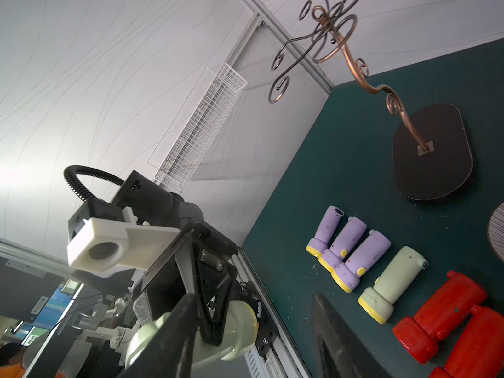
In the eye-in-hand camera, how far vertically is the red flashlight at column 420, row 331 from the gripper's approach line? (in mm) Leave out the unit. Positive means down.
203
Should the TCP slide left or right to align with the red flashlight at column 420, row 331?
right
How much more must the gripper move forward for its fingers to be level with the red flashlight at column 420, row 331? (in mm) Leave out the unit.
111
